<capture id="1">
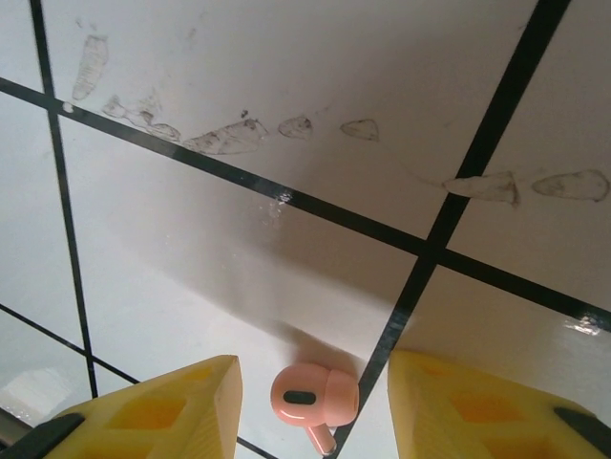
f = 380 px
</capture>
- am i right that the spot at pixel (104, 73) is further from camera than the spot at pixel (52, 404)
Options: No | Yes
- No
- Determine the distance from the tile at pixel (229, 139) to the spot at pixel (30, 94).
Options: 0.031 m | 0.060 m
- 0.060 m
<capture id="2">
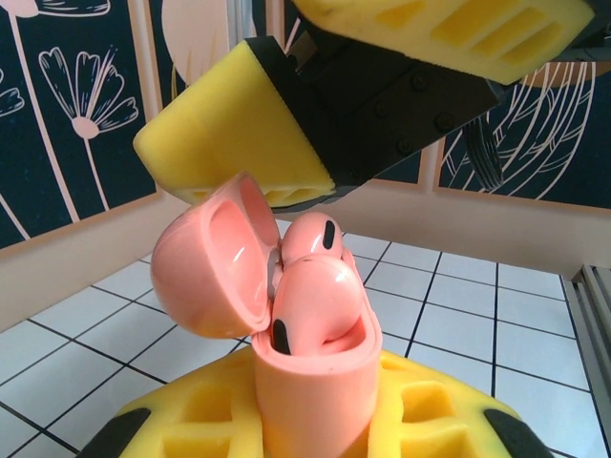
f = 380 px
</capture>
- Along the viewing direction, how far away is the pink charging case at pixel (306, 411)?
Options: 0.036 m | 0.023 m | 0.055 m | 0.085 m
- 0.055 m
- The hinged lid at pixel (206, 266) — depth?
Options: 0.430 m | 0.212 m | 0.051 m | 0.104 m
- 0.051 m
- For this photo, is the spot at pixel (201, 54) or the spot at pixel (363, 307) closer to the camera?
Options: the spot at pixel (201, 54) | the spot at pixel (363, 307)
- the spot at pixel (363, 307)
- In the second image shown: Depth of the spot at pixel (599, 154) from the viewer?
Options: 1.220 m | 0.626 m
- 0.626 m
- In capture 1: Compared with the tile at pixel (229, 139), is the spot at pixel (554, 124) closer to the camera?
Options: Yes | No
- Yes
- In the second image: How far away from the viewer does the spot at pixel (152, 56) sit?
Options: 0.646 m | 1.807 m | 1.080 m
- 0.646 m
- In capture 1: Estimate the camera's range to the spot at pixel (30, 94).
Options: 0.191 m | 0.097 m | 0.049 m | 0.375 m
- 0.097 m
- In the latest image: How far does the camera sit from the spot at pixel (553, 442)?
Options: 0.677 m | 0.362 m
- 0.362 m
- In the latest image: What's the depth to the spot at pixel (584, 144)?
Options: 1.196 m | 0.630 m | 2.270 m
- 0.630 m
